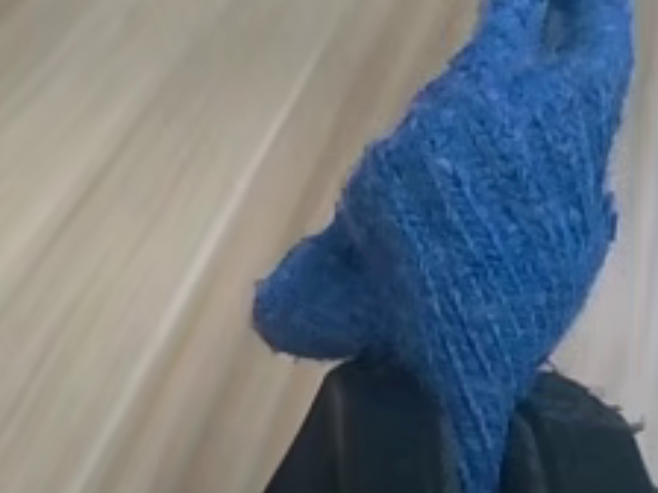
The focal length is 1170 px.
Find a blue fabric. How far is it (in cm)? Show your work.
Position in the image: (453, 268)
Opposite edges: (358, 162), (598, 267)
Span in pixels = √((598 - 358)² + (267 - 162)²) = 262 px
Physical span ≈ 1.9 cm
Depth = focal length × physical span / span in pixels = 1170 × 1.9 / 262 = 8.5 cm
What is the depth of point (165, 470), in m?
0.18
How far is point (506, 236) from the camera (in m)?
0.08
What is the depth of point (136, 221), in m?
0.22
